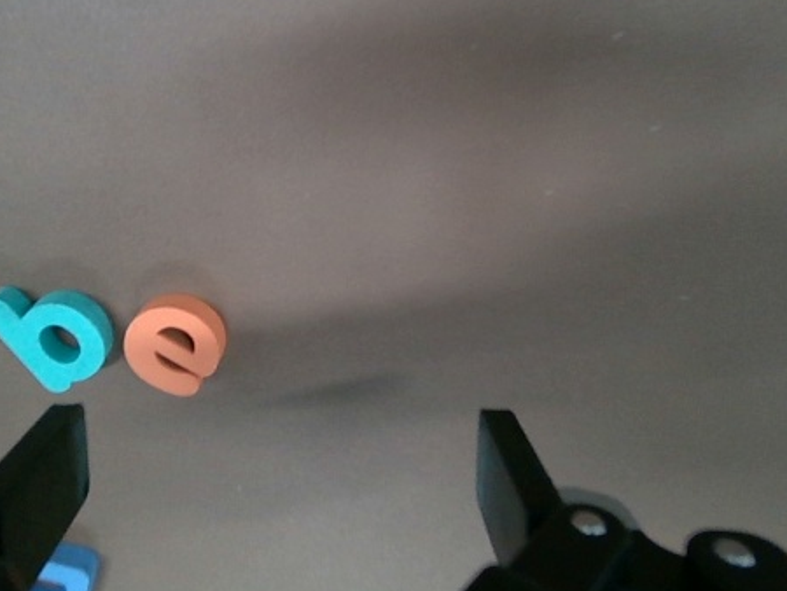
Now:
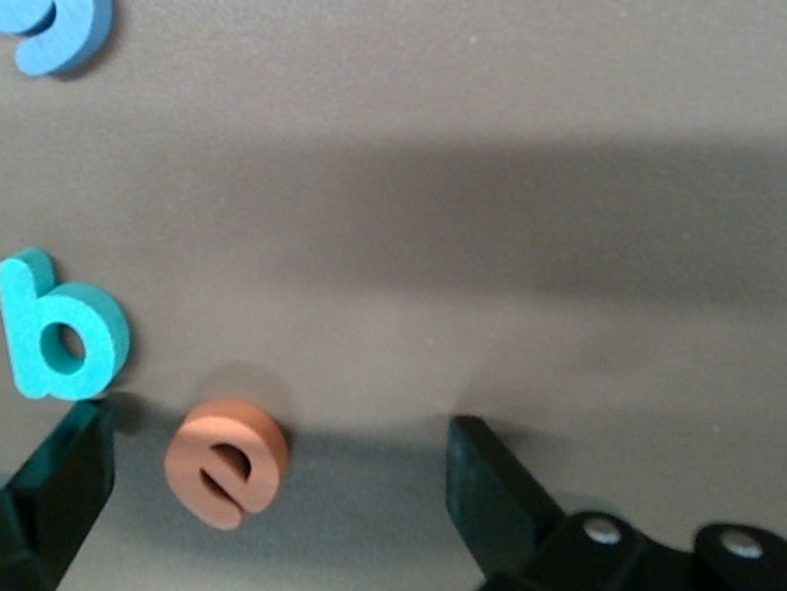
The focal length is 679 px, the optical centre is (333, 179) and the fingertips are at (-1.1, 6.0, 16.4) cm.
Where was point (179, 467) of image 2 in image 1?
[137, 355]
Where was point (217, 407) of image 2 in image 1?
[155, 302]
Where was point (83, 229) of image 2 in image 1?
[9, 192]
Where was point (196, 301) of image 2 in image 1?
[115, 223]
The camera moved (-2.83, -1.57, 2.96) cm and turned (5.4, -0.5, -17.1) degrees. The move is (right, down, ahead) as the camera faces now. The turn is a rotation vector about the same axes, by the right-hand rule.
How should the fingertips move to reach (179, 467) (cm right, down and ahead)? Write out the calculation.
Match in image 1: (137, 355)
Lens distortion: small
Without the rotation = (137, 355) rotated by (-5.4, 0.5, 17.1) degrees = (85, 357)
Disparity in y = 357 − 467 = -110 px
Pixels from centre = 357 − 179 = 178 px
Depth = (focal length × move down − pixels from centre × move ahead) ÷ disparity = (679 × (-1.57) − 178 × 2.96) ÷ (-110) = (-1066.03 − 526.88) ÷ (-110) = -1592.91 ÷ (-110) = 14.5 cm
Right of the camera = (x − centre x) × depth ÷ focal length = (179 − 333) × 14.5 ÷ 679 = -3.3 cm
Down from the camera = (y − centre y) × depth ÷ focal length = (467 − 179) × 14.5 ÷ 679 = 6.2 cm
From the fingertips = (right, down, depth) − fingertips = (-3.3, 6.2, 14.5) − (-1.1, 6.0, 16.4) = (-2.2, 0.2, -1.9) cm
If I closed now, would that point be between the fingertips? maybe
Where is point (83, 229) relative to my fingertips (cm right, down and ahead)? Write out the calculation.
Match in image 1: (9, 192)
Lens distortion: small
Without the rotation = (9, 192) rotated by (-5.4, 0.5, 17.1) degrees = (17, 160)
Disparity in y = 160 − 229 = -69 px
Pixels from centre = 160 − 179 = -19 px
Depth = (focal length × move down − pixels from centre × move ahead) ÷ disparity = (679 × (-1.57) − (-19) × 2.96) ÷ (-69) = (-1066.03 − (-56.24)) ÷ (-69) = -1009.79 ÷ (-69) = 14.6 cm
Right of the camera = (x − centre x) × depth ÷ focal length = (83 − 333) × 14.6 ÷ 679 = -5.4 cm
Down from the camera = (y − centre y) × depth ÷ focal length = (229 − 179) × 14.6 ÷ 679 = 1.1 cm
From the fingertips = (right, down, depth) − fingertips = (-5.4, 1.1, 14.6) − (-1.1, 6.0, 16.4) = (-4.3, -4.9, -1.8) cm
If I closed now, would that point be between the fingertips? no
